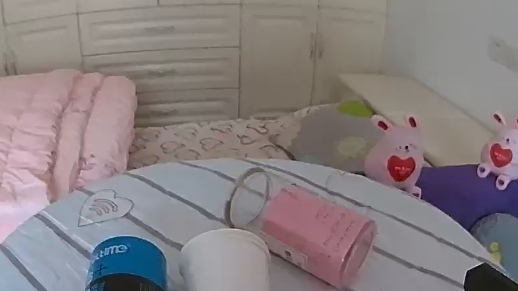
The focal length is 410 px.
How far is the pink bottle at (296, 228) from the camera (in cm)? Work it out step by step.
Real span ≈ 6.3 cm
Endpoints: (282, 257), (314, 193)
Span in pixels = √((314 − 282)² + (257 − 193)²) = 72 px
Distance = focal length × real span ÷ span in pixels = 410 × 6.3 ÷ 72 = 35.9 cm
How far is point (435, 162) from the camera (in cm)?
104.1
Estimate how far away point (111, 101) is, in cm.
134.9
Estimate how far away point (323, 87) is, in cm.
207.5
